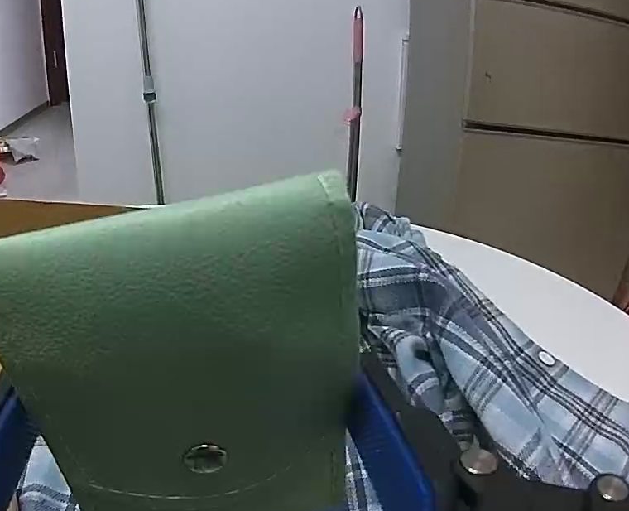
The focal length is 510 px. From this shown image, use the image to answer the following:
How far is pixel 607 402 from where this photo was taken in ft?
0.897

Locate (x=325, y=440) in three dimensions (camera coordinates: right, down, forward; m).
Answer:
(0.004, 0.041, 0.110)

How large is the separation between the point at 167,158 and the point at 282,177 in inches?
13.25

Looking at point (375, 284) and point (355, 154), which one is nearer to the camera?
point (375, 284)

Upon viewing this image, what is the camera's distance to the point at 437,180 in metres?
1.104

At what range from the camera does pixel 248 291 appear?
0.087m

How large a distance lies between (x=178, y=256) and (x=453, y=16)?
100.9 cm

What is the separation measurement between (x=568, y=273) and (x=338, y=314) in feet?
3.834

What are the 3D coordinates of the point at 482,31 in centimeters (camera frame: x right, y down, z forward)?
(32.3, -39.0, 82.7)

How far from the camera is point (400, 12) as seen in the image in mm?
1255

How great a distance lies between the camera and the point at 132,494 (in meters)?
0.102

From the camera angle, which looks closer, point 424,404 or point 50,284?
point 50,284

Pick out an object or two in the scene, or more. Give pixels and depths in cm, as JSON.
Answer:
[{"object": "green leather pouch", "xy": [184, 343], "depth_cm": 8.8}, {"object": "round white table", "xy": [607, 343], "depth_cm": 33.4}]

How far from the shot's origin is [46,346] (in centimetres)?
8.1

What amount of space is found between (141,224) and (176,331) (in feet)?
0.067

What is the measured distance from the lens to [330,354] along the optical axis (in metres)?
0.099

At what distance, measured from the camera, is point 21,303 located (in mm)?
77

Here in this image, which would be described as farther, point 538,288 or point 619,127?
point 619,127
